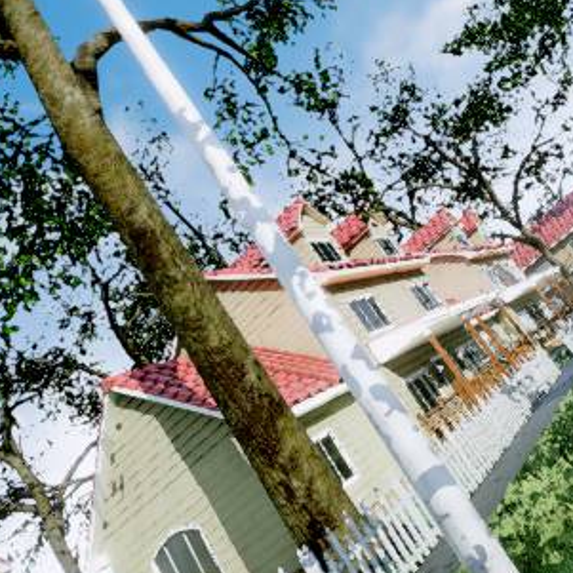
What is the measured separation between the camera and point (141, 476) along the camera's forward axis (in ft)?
54.9

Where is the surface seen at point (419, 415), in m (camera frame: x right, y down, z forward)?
(3.89, 3.59, 17.76)

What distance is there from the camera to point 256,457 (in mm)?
10507

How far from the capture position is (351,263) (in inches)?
798

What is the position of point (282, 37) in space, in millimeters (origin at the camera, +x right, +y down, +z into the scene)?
(-139, -10893, 25439)

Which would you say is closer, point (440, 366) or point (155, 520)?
point (155, 520)

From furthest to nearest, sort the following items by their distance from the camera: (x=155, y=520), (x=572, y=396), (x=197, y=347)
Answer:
1. (x=155, y=520)
2. (x=572, y=396)
3. (x=197, y=347)

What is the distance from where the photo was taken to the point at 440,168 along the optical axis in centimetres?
5838

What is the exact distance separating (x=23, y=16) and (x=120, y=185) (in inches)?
180

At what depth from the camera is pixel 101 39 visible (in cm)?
1477

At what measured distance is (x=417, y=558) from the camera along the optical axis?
849 cm

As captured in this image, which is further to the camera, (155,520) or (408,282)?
(408,282)

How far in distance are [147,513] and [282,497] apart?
7474 millimetres

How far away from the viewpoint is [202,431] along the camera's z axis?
15494 millimetres

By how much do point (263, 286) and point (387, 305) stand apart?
170 inches

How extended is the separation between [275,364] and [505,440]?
757 centimetres

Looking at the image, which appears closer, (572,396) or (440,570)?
(440,570)

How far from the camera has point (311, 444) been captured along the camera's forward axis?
1064 centimetres

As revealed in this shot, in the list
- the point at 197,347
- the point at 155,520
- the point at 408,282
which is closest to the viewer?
the point at 197,347

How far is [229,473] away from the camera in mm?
15104

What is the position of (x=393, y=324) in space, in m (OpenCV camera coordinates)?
(3.65, 1.18, 20.50)

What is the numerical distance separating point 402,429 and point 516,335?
28064mm

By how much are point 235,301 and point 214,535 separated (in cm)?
763
